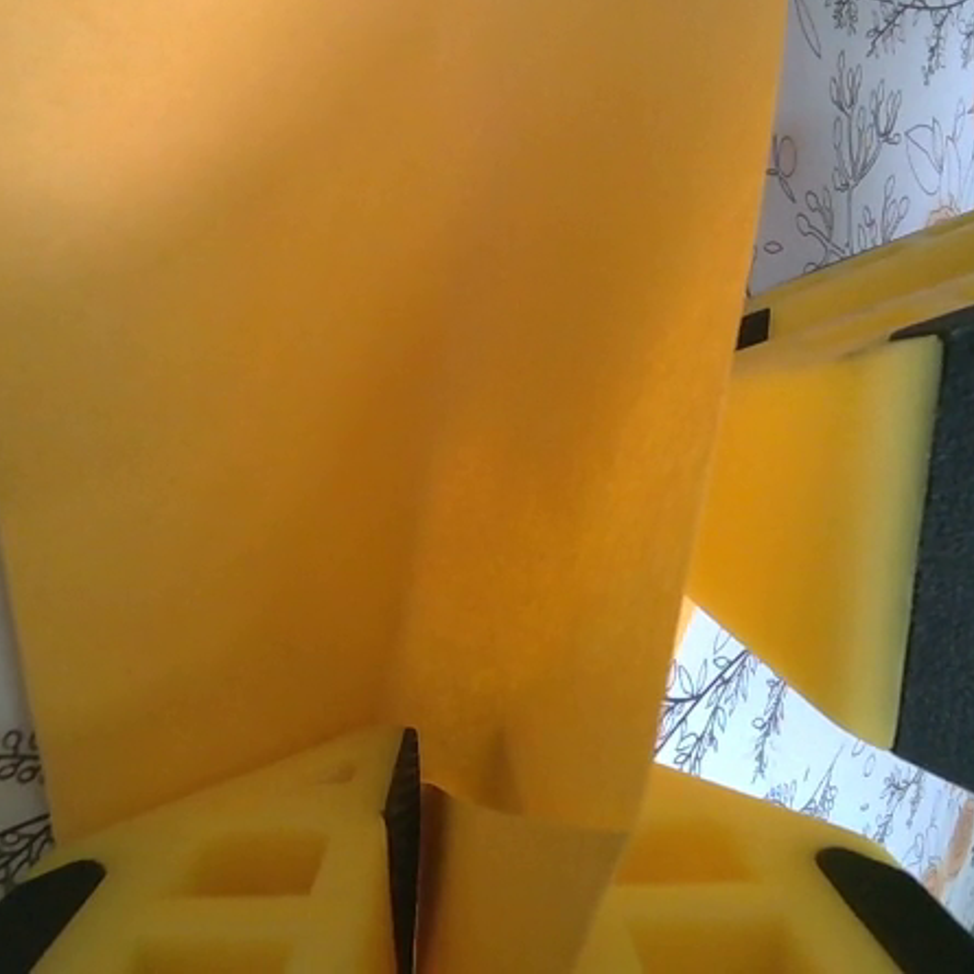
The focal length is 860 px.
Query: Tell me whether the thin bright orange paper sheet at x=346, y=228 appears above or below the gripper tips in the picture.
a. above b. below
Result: a
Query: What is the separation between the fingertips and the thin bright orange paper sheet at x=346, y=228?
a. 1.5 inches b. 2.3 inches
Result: b
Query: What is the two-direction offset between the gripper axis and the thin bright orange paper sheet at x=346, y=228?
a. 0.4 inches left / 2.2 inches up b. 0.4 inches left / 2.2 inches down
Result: a
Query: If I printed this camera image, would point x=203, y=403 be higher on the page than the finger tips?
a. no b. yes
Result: b
